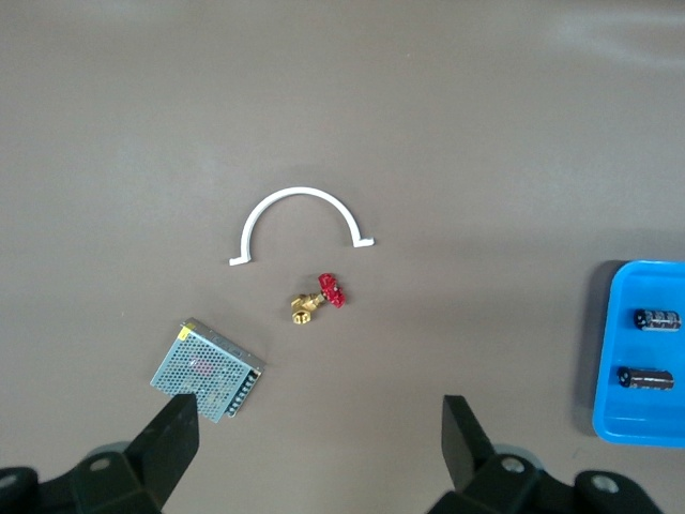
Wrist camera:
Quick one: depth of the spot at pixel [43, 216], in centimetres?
~58.6 centimetres
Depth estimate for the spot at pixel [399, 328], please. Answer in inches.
~23.7 inches
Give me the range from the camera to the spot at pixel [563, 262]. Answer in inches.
~23.2 inches
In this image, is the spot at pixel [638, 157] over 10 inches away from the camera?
yes
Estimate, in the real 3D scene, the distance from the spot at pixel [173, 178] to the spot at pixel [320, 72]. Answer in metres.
~0.250 metres
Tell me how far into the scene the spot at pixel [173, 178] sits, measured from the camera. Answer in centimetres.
~57.9 centimetres
